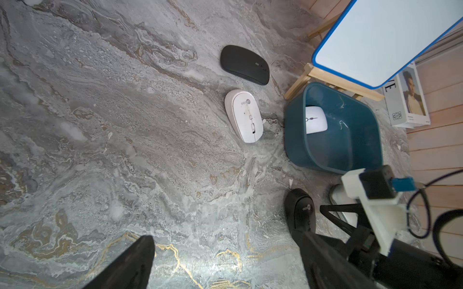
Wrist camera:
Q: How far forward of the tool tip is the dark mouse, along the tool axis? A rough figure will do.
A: 29 centimetres
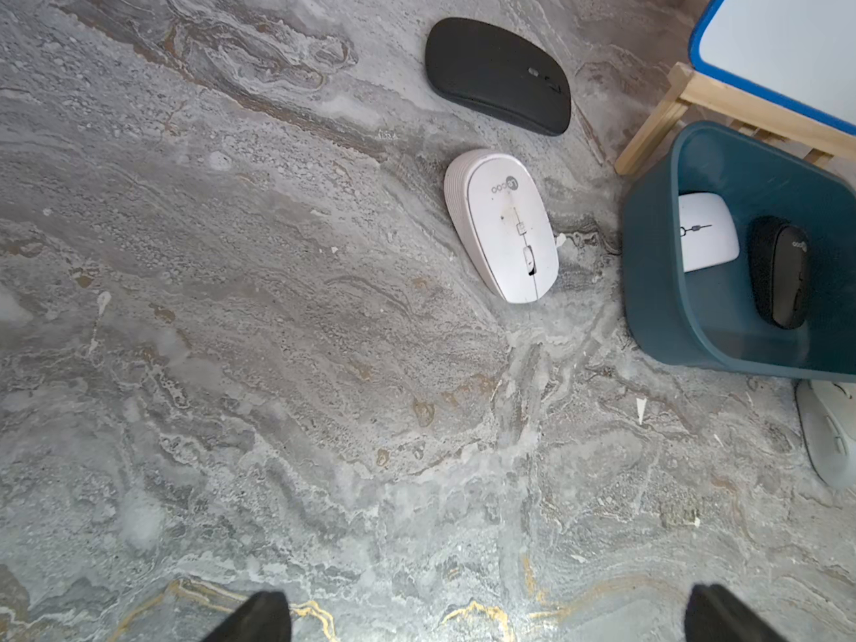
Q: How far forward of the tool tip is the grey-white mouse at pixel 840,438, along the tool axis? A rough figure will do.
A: 24 centimetres
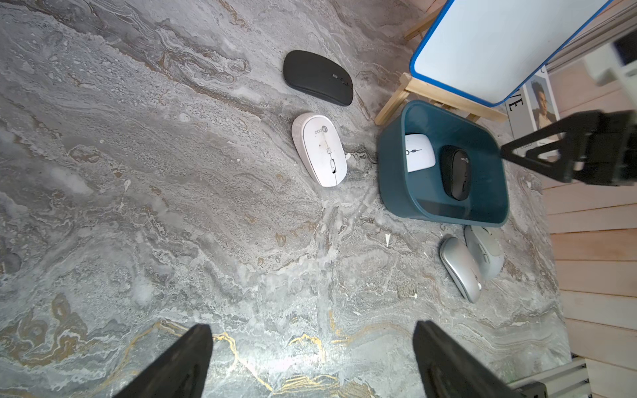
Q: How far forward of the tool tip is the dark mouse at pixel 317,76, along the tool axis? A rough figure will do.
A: 29 centimetres
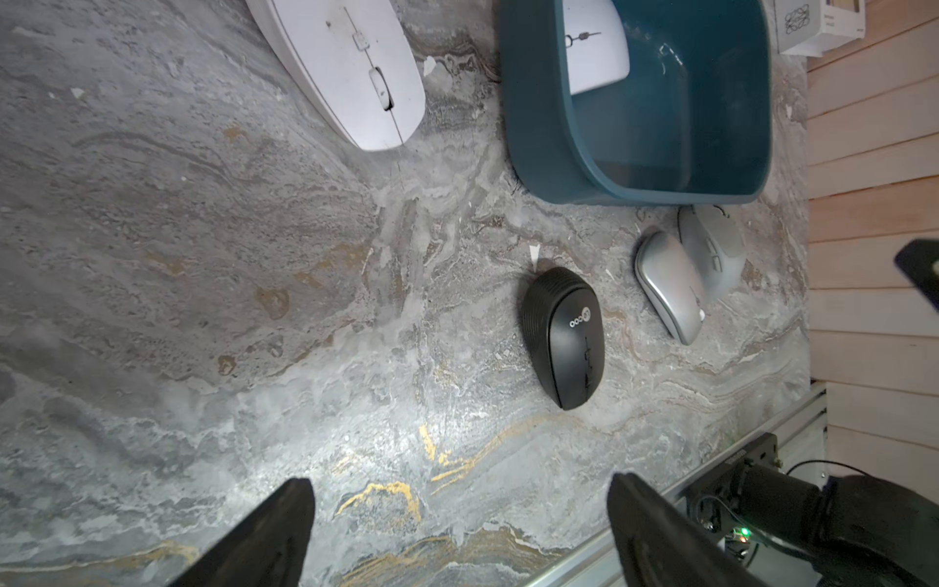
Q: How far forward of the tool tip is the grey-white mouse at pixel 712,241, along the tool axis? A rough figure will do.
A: 23 centimetres
